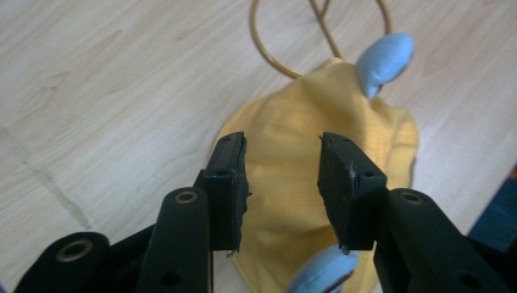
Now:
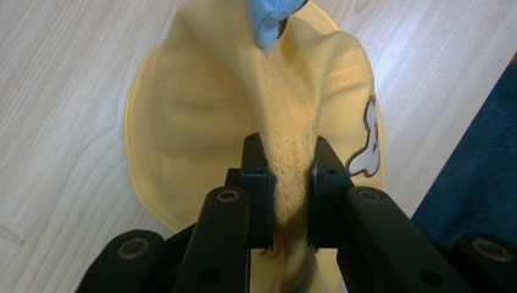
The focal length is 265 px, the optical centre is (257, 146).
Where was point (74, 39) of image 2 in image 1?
[189, 85]
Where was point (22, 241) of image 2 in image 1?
[89, 226]
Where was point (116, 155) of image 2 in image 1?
[191, 173]
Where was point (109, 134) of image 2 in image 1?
[191, 156]
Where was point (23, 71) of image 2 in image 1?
[146, 98]
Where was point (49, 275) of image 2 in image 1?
hidden
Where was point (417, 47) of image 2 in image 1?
[437, 144]
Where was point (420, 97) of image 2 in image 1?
[439, 182]
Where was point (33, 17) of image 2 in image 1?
[167, 66]
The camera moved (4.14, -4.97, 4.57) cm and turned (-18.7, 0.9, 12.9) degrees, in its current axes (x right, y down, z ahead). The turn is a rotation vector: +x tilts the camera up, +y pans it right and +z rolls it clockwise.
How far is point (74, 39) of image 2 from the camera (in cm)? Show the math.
Same point in image 1: (189, 85)
Lens distortion: small
Corrected for the turn = (189, 85) rotated by (18.7, -0.9, -12.9) degrees = (151, 4)
Shift in x = 151 - 74 = 77 px
Pixels from centre = 151 - 257 = -106 px
Depth = (focal length × move right - pixels from centre × move ahead) / shift = (265 × 4.14 - (-106) × 4.57) / 77 = (1097.1 - (-484.42)) / 77 = 1581.52 / 77 = 20.5 cm
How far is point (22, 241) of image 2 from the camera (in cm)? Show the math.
Same point in image 1: (89, 226)
Lens distortion: small
Corrected for the turn = (89, 226) rotated by (18.7, -0.9, -12.9) degrees = (106, 172)
Shift in x = 106 - 22 = 84 px
Pixels from centre = 106 - 257 = -151 px
Depth = (focal length × move right - pixels from centre × move ahead) / shift = (265 × 4.14 - (-151) × 4.57) / 84 = (1097.1 - (-690.07)) / 84 = 1787.17 / 84 = 21.3 cm
